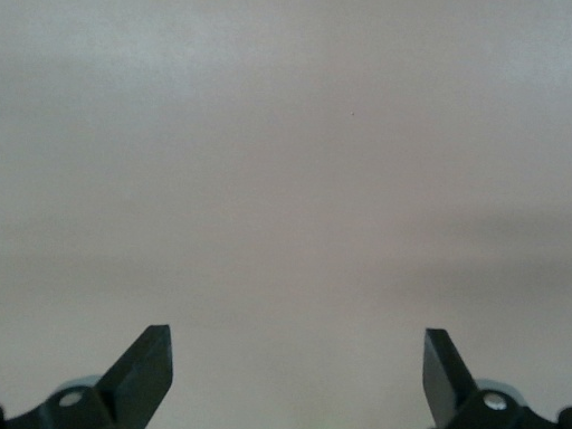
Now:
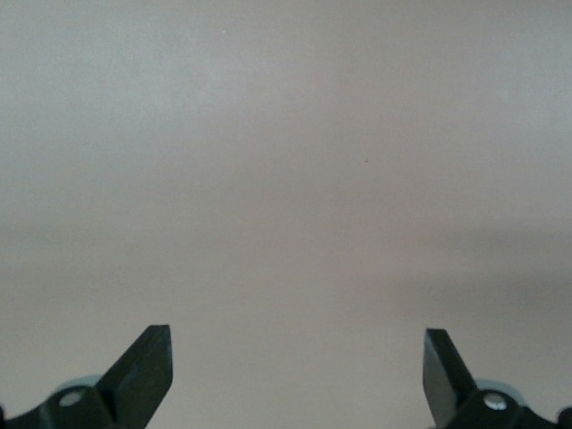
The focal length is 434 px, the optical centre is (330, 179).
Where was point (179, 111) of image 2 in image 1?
[168, 67]
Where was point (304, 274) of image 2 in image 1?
[295, 226]
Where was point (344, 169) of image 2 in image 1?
[332, 122]
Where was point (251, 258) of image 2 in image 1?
[243, 211]
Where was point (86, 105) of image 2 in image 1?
[77, 64]
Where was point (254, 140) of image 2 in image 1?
[243, 95]
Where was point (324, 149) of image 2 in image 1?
[312, 103]
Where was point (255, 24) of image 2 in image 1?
out of view
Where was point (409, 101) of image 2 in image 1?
[394, 54]
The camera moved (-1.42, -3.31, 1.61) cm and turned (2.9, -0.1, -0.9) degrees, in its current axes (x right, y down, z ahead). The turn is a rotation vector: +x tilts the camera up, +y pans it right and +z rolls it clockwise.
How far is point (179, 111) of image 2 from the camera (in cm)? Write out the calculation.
In image 1: (168, 67)
Lens distortion: small
Without the rotation = (168, 67) rotated by (-2.9, 0.1, 0.9) degrees = (172, 88)
Parallax in y = 88 - 111 = -23 px
Pixels from centre = 88 - 179 = -91 px
Depth = (focal length · move down - pixels from centre · move ahead) / parallax = (434 · (-3.31) - (-91) · 1.61) / (-23) = (-1436.54 - (-146.51)) / (-23) = -1290.03 / (-23) = 56.1 cm
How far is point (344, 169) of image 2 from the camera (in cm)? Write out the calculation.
In image 1: (332, 122)
Lens distortion: small
Without the rotation = (332, 122) rotated by (-2.9, 0.1, 0.9) degrees = (333, 144)
Parallax in y = 144 - 169 = -25 px
Pixels from centre = 144 - 179 = -35 px
Depth = (focal length · move down - pixels from centre · move ahead) / parallax = (434 · (-3.31) - (-35) · 1.61) / (-25) = (-1436.54 - (-56.35)) / (-25) = -1380.19 / (-25) = 55.2 cm
